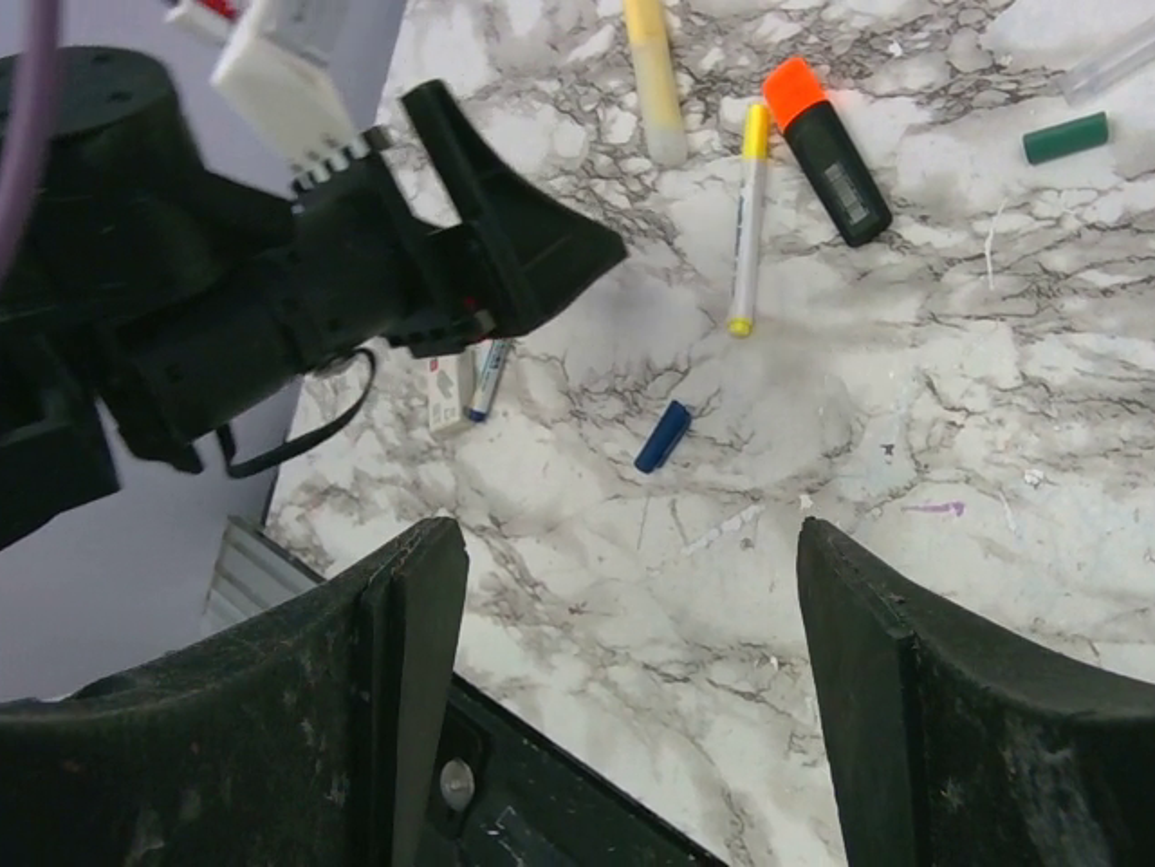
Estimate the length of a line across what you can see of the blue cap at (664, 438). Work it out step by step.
Real span ≈ 4.2 cm
Endpoints: (643, 472), (684, 407)
Span in the image = √((684 − 643)² + (472 − 407)²) = 77 px
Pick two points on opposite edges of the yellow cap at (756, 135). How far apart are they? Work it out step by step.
Real span ≈ 3.1 cm
Endpoints: (754, 158), (760, 101)
Span in the image = √((760 − 754)² + (158 − 101)²) = 57 px
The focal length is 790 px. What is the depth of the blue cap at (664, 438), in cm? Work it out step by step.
Depth = focal length × real span / span in the image = 790 × 4.2 / 77 = 43.1 cm
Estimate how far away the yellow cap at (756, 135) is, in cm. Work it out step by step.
Depth = focal length × real span / span in the image = 790 × 3.1 / 57 = 43.0 cm
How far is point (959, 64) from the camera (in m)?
0.357
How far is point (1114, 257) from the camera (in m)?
0.307
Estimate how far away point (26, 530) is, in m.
0.254
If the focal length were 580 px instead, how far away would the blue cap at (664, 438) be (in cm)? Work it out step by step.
Depth = focal length × real span / span in the image = 580 × 4.2 / 77 = 31.6 cm
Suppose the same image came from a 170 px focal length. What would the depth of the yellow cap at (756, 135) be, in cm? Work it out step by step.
Depth = focal length × real span / span in the image = 170 × 3.1 / 57 = 9.2 cm
